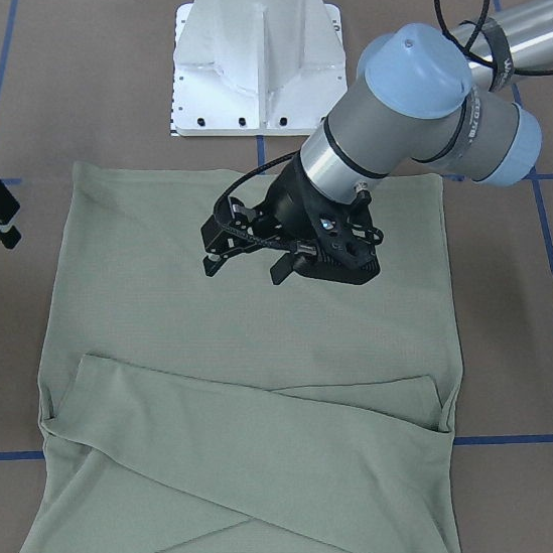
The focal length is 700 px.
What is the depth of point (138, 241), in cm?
94.1
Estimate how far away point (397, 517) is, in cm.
80.4
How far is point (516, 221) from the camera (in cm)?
99.1
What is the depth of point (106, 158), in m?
1.009
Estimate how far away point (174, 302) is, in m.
0.909
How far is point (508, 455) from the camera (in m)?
0.846
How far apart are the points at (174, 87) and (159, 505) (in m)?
0.639
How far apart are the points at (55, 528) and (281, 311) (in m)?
0.376
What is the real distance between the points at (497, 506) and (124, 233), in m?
0.600
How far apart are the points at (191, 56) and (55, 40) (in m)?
0.227
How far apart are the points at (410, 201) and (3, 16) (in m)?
0.723
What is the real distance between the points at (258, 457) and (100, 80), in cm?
65.0
